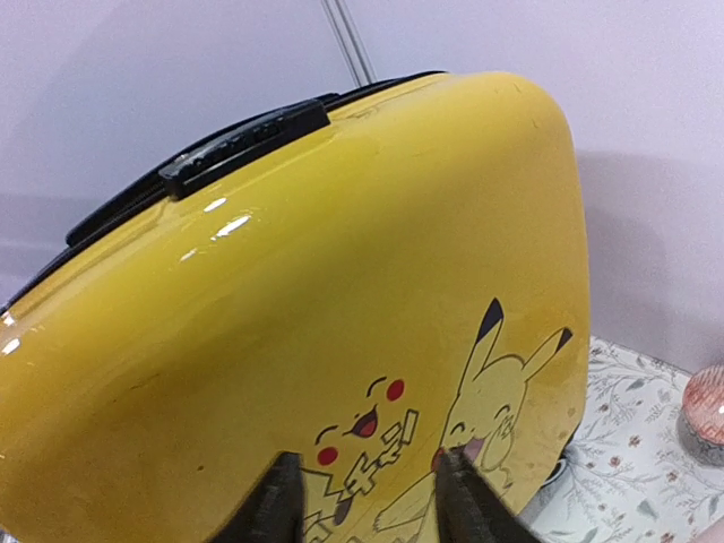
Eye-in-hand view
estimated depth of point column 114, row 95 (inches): 18.4
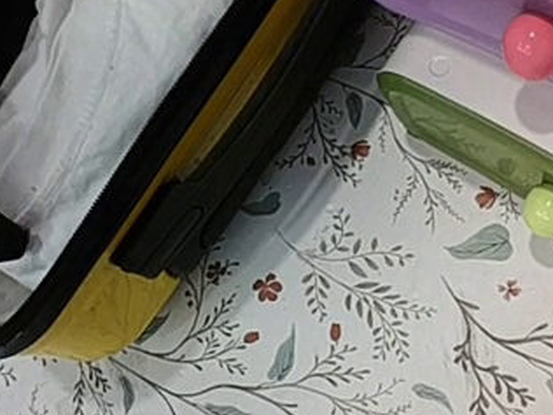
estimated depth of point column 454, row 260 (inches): 11.7
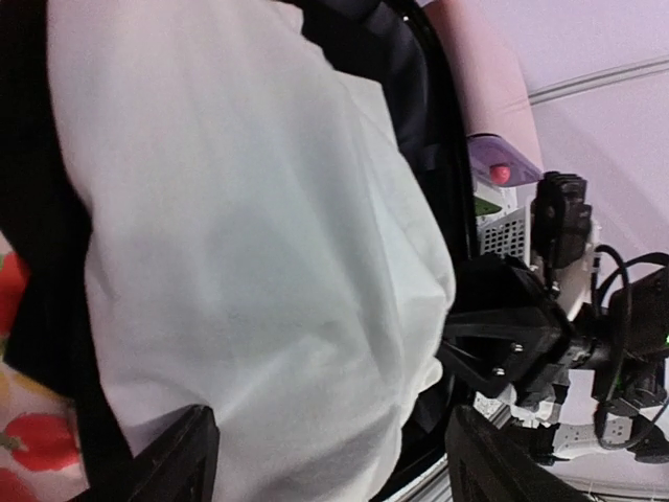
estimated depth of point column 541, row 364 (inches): 7.3
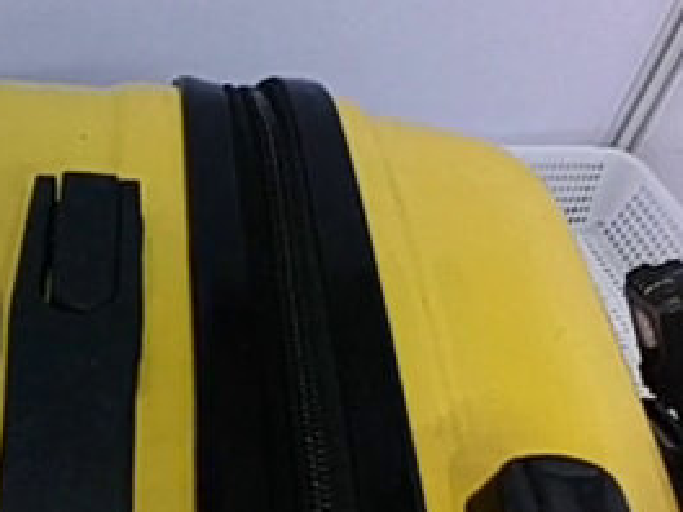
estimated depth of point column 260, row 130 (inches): 8.6
